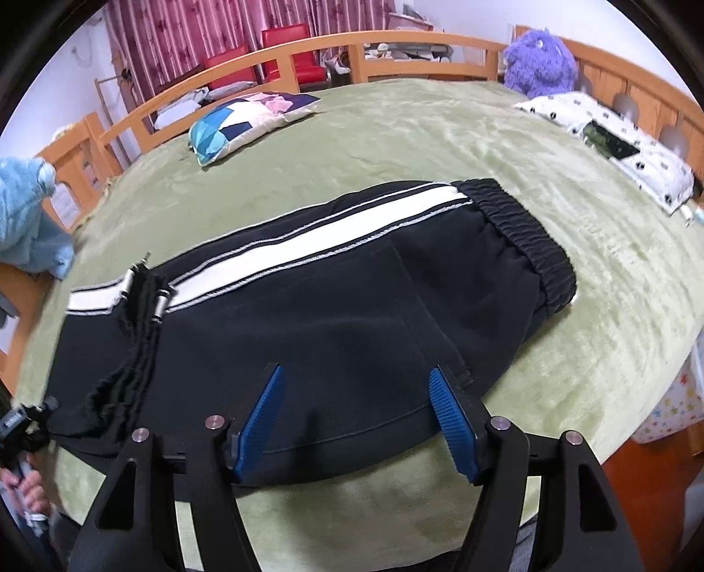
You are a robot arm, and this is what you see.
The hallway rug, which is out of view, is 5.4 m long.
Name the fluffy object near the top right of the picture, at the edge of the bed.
It is a purple plush toy.
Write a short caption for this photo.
A pair of black shorts with a white side stripe lies on a bed in front of a gripper.
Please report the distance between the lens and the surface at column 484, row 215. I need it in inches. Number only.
7.9
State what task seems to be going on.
Folding clothes on a bed
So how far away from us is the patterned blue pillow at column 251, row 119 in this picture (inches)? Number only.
20.4
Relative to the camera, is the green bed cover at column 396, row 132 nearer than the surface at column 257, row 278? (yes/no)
no
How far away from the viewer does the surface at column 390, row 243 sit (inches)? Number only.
8.9
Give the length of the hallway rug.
5.4 m
